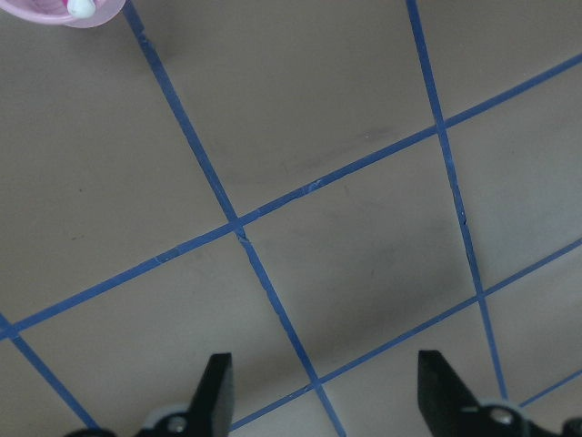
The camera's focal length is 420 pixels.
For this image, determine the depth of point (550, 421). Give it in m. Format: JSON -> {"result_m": 0.683}
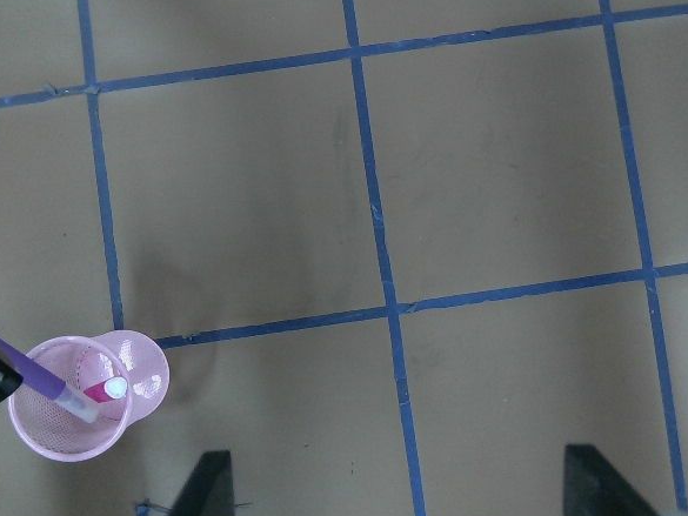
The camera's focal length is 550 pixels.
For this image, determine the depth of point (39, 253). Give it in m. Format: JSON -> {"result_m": 0.501}
